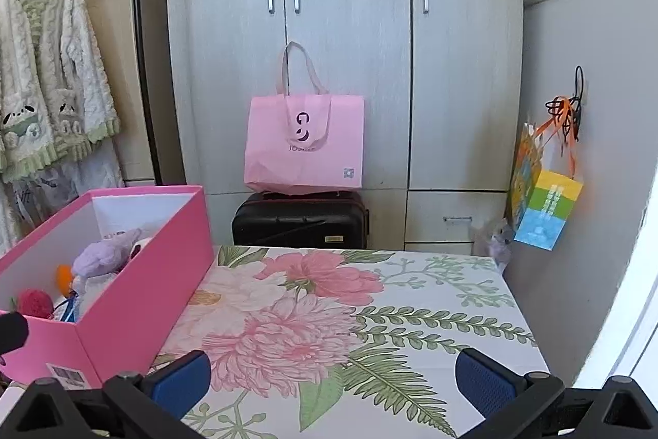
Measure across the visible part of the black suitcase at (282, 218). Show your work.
Actual size ≈ 35.8 cm
Edge pixels: (234, 218), (368, 220)
Size in pixels = √((368 − 234)² + (220 − 218)²) = 134 px
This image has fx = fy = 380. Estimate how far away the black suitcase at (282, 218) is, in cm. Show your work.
Depth = focal length × actual size / size in pixels = 380 × 35.8 / 134 = 101.5 cm
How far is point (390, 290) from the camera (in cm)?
46.0
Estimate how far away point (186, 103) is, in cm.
101.0
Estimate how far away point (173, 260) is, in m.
0.40
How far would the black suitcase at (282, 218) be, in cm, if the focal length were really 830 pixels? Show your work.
Depth = focal length × actual size / size in pixels = 830 × 35.8 / 134 = 221.7 cm
